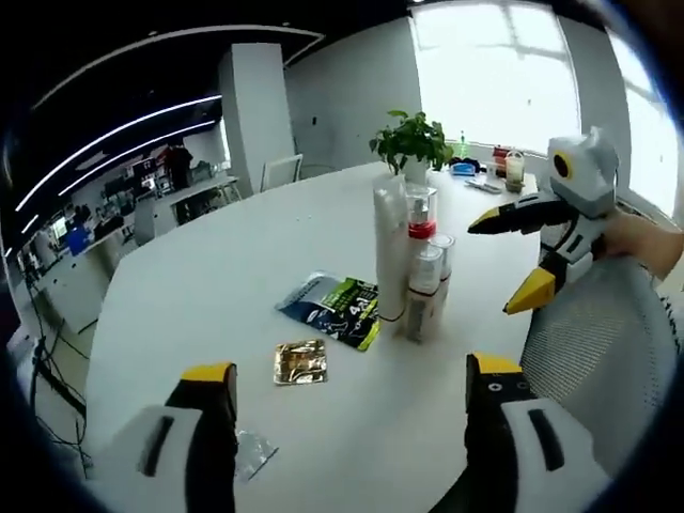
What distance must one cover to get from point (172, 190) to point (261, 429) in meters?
4.019

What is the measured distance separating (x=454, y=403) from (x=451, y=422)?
0.075 feet

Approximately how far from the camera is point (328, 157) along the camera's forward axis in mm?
3193

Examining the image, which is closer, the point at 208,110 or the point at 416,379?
the point at 416,379

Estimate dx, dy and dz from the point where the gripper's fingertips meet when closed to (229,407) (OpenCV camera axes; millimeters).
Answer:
(-47, 13, -55)

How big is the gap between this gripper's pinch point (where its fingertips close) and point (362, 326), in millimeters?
168

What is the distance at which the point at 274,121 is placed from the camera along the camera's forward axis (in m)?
2.437

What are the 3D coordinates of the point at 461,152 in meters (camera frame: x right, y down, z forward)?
(0.852, -0.773, 1.403)

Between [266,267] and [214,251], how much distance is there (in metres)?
0.220

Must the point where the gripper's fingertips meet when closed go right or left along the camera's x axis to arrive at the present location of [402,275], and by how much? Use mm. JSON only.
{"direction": "right", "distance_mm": 58}

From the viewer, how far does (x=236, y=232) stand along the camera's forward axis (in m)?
0.628

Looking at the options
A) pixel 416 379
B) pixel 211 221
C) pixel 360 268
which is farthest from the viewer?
pixel 211 221

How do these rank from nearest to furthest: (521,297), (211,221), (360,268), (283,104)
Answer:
(521,297)
(360,268)
(211,221)
(283,104)

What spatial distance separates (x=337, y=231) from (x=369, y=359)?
0.361 m

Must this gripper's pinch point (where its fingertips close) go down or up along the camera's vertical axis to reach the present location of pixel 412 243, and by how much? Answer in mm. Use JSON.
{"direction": "up", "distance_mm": 64}

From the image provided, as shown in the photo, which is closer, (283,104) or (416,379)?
(416,379)

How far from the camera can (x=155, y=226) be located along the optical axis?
1.475 m

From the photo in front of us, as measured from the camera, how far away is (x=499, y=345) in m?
0.222

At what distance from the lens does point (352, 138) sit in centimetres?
277.2

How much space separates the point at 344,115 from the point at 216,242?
2.817 m

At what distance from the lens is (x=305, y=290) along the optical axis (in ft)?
1.192

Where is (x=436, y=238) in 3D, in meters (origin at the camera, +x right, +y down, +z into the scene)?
(0.094, -0.018, 0.223)

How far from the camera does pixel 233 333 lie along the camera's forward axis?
0.288 meters

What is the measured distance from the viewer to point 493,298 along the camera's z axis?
29.3 cm

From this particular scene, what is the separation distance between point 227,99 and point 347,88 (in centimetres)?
160.9

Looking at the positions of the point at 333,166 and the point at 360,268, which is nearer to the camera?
the point at 360,268

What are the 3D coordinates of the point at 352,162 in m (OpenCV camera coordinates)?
(0.074, -1.303, 2.983)
